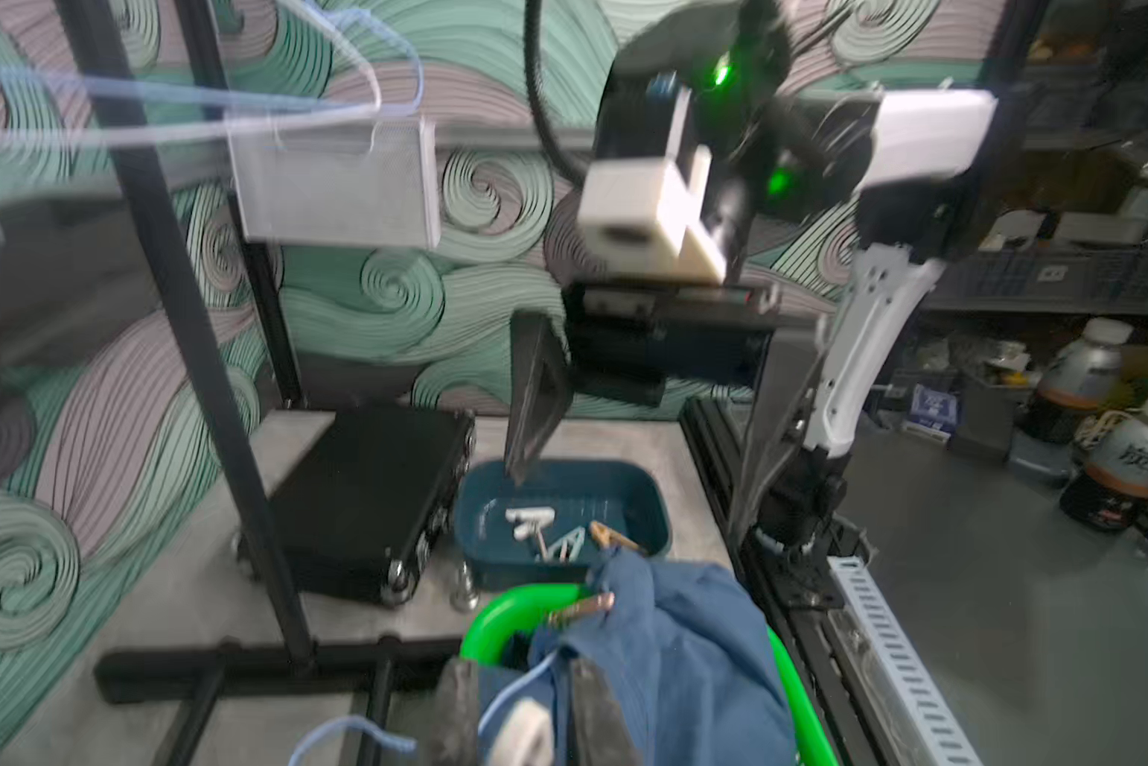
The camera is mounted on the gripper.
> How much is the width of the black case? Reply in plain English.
Width-wise, the black case comes in at 21.7 cm.
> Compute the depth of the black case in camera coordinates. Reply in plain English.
The range from the camera to the black case is 60.5 cm.
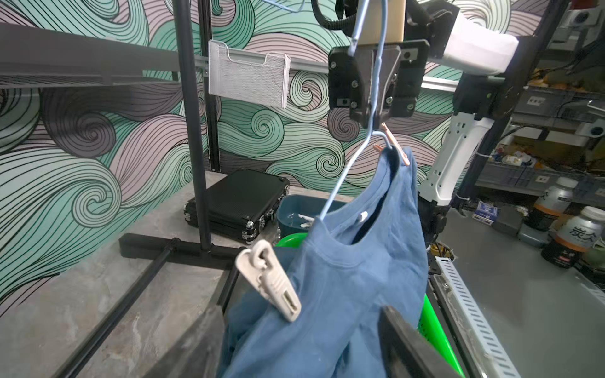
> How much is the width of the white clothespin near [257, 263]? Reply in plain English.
Width-wise, the white clothespin near [257, 263] comes in at 1.8 cm.
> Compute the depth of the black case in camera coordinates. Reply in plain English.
The range from the camera to the black case is 61.3 cm.
